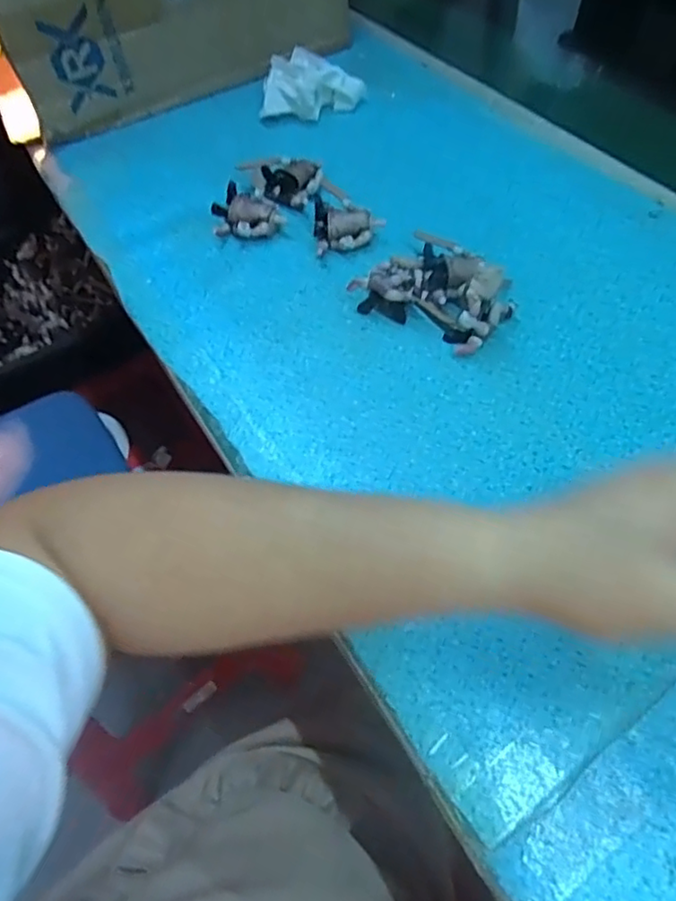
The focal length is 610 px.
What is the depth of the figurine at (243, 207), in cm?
53.2
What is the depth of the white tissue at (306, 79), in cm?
63.9
